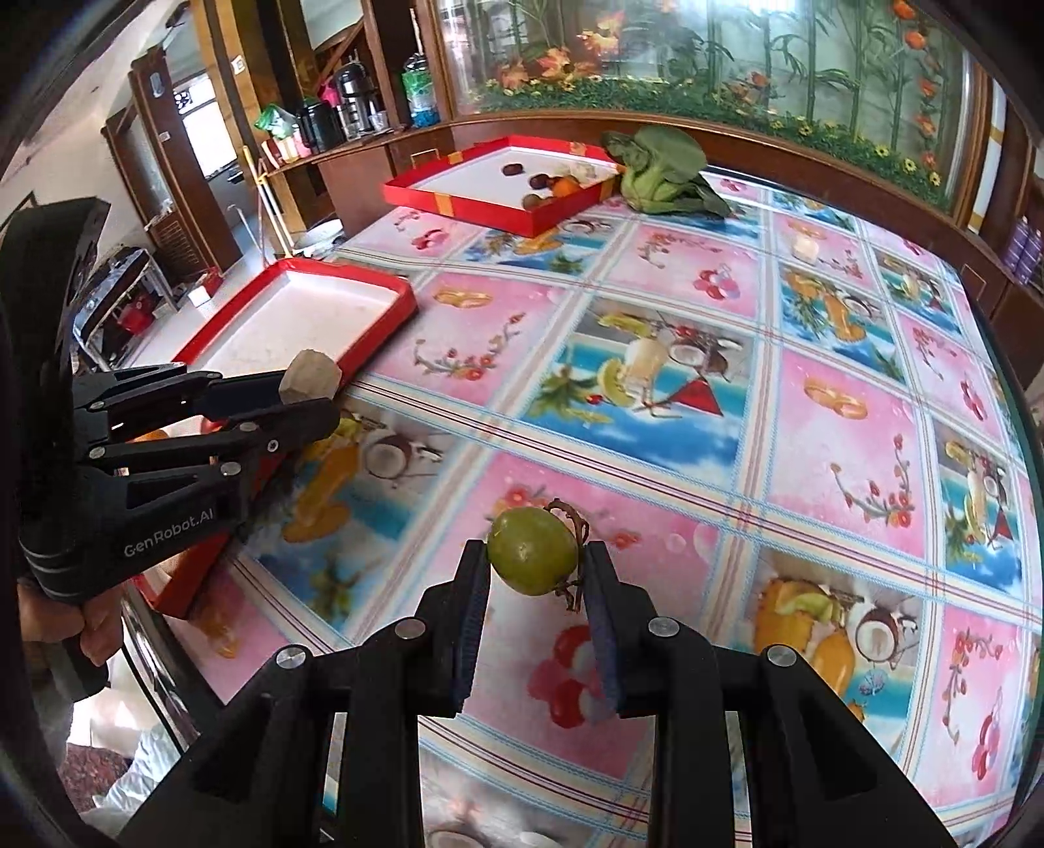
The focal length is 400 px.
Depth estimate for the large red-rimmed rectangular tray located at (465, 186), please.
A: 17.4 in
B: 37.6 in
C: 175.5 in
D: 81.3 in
A
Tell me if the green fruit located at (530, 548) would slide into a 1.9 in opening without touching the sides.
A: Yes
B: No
A
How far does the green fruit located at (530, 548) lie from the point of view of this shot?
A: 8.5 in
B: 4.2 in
B
